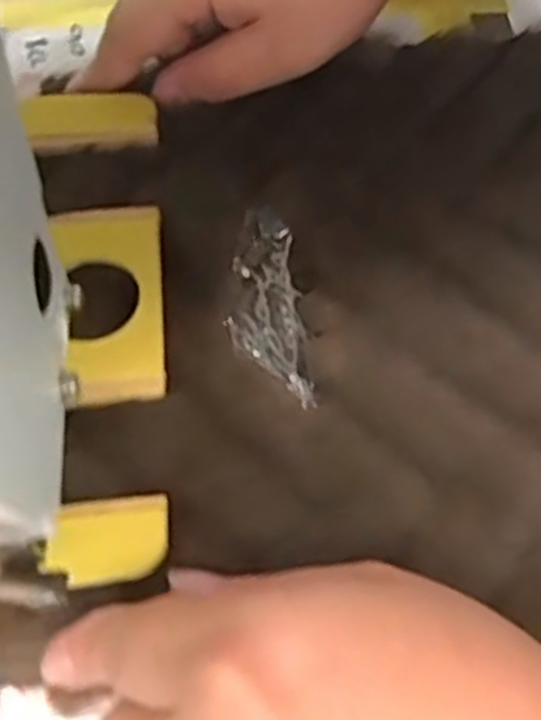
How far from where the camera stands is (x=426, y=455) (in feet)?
0.87

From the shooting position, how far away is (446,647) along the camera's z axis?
186mm

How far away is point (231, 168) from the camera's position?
30.7 cm

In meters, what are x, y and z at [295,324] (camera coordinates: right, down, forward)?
(0.009, -0.013, 0.291)

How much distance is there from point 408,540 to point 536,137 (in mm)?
168

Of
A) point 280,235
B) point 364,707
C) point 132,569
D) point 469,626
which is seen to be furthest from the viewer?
point 280,235

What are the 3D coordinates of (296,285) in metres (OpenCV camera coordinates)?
(0.010, -0.028, 0.298)

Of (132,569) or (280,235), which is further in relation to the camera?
(280,235)

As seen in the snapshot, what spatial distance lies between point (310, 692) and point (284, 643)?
1.1cm

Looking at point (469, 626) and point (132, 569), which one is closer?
point (469, 626)

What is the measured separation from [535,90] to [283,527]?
0.20 meters

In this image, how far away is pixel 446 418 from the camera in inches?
10.60

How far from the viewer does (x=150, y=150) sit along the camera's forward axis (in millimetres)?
312

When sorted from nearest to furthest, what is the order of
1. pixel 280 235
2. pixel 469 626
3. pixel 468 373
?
pixel 469 626, pixel 468 373, pixel 280 235

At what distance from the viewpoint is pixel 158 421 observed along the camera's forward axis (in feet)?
0.87

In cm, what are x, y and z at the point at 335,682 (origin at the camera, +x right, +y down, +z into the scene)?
(1.4, 6.7, 17.7)

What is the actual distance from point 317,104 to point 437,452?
5.77 inches

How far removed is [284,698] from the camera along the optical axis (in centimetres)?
17.4

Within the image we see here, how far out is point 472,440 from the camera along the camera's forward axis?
266 mm

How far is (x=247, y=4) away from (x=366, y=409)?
0.15 m

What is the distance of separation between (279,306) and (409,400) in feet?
0.20

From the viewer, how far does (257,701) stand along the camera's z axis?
17.4 centimetres
